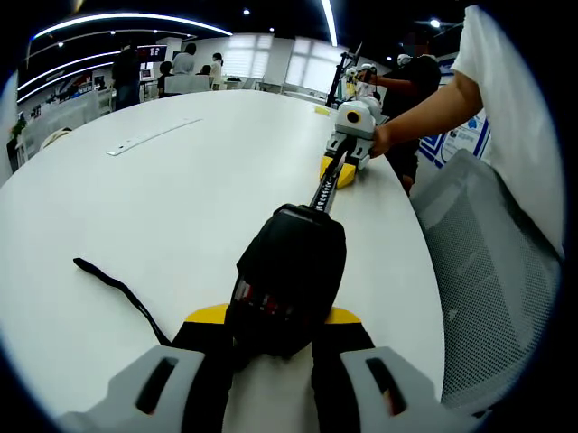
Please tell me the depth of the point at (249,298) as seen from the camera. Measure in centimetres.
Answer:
It's roughly 7.0 cm from the lens.
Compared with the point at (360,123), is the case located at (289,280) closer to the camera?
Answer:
yes
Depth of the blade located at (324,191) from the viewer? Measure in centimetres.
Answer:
It's 25.8 cm away.
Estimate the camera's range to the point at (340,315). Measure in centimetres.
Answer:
Roughly 9.5 cm.
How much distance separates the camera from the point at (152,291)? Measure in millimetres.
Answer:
That's 116 mm.
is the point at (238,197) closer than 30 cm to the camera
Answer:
yes
